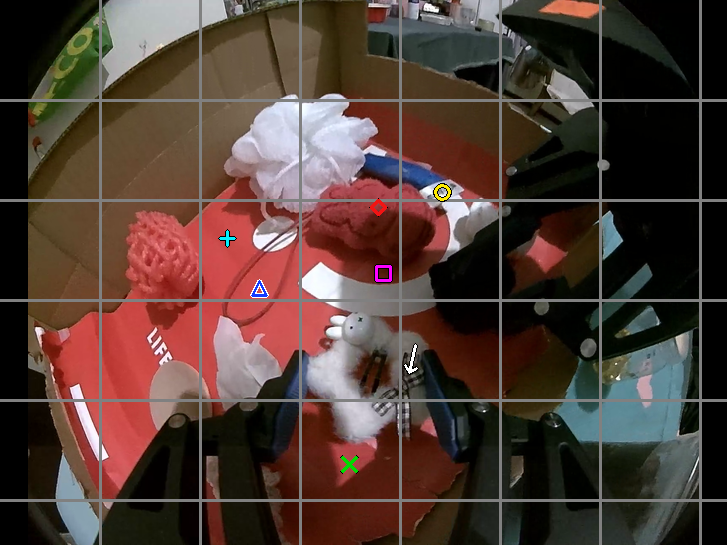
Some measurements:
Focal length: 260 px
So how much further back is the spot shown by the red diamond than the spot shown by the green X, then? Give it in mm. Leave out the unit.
24
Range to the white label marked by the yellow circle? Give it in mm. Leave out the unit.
143
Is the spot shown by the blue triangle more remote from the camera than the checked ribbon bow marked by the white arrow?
yes
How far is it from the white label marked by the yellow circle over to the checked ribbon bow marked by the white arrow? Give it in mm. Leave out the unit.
106
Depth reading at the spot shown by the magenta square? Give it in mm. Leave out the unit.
147
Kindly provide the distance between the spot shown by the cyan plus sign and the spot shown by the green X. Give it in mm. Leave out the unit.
160
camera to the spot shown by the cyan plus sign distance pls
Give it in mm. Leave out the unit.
160
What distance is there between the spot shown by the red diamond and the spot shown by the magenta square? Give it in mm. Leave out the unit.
38
